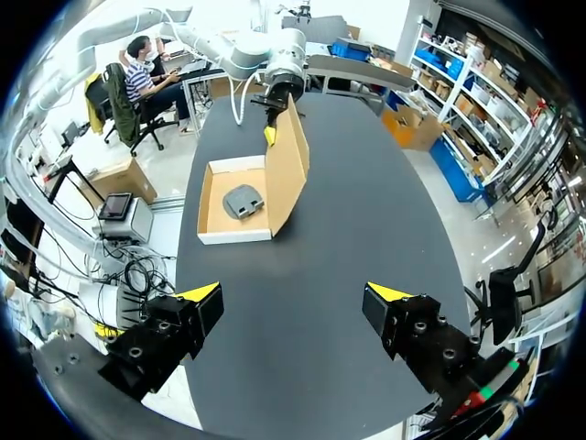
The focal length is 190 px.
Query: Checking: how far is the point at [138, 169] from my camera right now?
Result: 97.4cm
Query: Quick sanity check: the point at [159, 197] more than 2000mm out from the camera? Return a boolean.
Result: false
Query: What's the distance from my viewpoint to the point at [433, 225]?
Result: 45.0cm
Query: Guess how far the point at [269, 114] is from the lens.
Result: 38.7cm
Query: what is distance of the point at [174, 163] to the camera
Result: 144.3cm
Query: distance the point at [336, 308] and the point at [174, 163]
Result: 175.2cm
